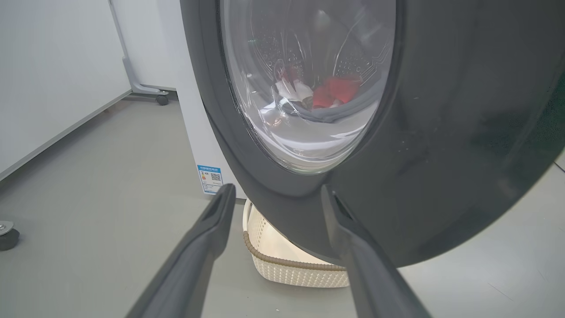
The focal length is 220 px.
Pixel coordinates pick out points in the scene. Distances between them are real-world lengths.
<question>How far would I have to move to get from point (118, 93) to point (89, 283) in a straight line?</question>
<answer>~915 millimetres.</answer>
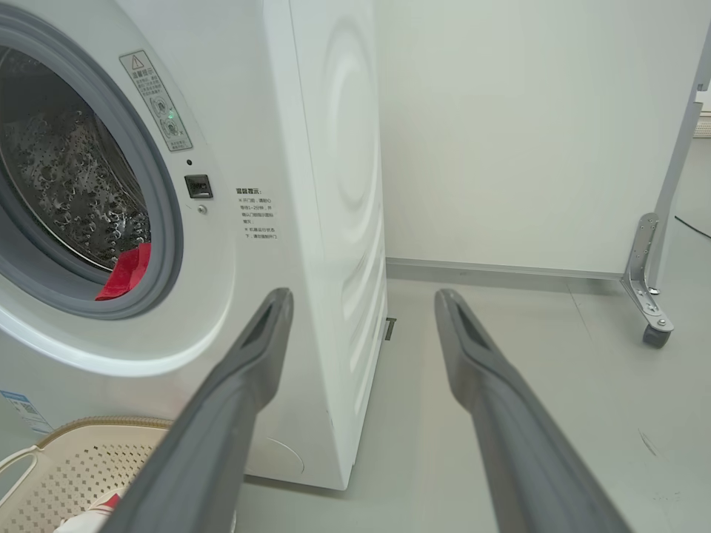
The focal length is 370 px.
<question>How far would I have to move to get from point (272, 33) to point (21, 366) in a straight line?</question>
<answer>~568 millimetres.</answer>
